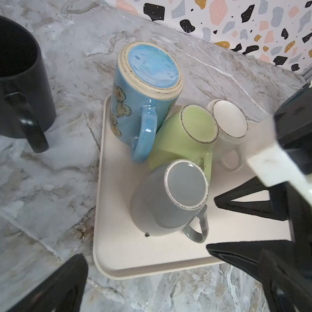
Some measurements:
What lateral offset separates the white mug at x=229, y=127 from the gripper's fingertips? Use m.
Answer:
Roughly 0.086 m to the right for the white mug at x=229, y=127.
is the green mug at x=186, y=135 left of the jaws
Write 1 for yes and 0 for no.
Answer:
0
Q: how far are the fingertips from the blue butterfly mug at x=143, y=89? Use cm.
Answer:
Approximately 16.2 cm.
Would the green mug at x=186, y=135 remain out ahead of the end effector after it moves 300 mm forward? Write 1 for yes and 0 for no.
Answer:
0
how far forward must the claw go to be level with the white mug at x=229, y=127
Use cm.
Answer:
Approx. 20.4 cm.
